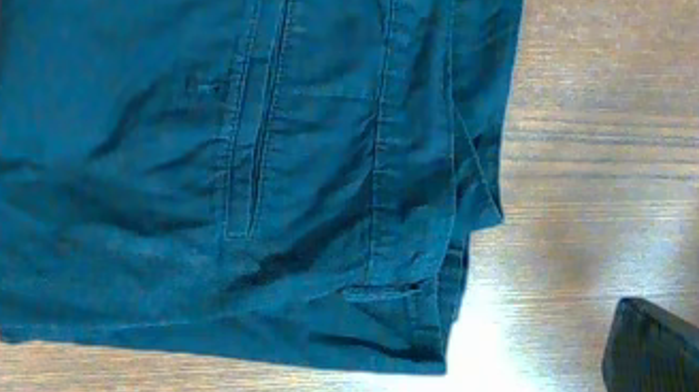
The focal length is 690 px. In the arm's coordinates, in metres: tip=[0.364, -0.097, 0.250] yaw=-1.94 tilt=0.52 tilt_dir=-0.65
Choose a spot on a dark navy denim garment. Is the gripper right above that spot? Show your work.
Dark navy denim garment: at (235, 145)
Going straight down, the gripper lands at: (196, 188)
Gap right in the image ≈ 0.018 m
Gap up in the image ≈ 0.019 m
Image right, in the arm's axes = (cos(yaw), sin(yaw)) = (cos(-1.94), sin(-1.94)) = (-0.361, -0.933)
Image up, in the arm's axes = (-sin(yaw), cos(yaw)) = (0.933, -0.361)
Move = gap right · image right + gap up · image up = 0.018 · (-0.361, -0.933) + 0.019 · (0.933, -0.361) = (0.011, -0.024) m
New position = tip + move = (0.364, -0.097) + (0.011, -0.024) = (0.375, -0.121) m
Length of the move = √(0.011² + (-0.024)²) = 0.026 m
Lined up (within 0.02 m)? 0.026 ≥ 0.02, so no
